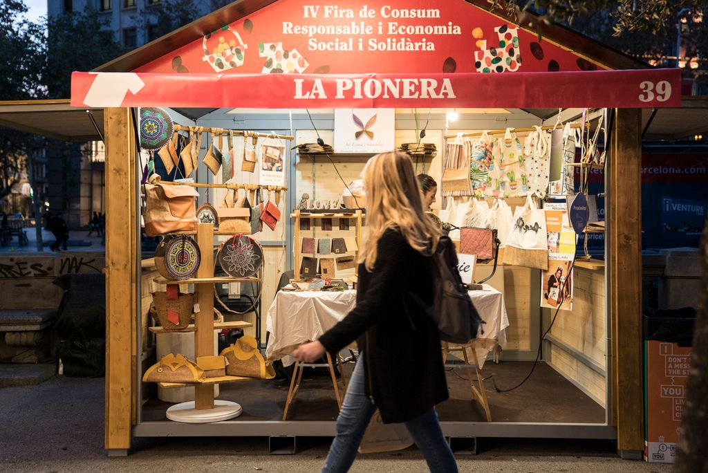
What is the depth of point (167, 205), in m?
4.530
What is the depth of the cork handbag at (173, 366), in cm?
464.0
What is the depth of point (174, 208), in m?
4.530
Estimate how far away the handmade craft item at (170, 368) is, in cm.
464.0
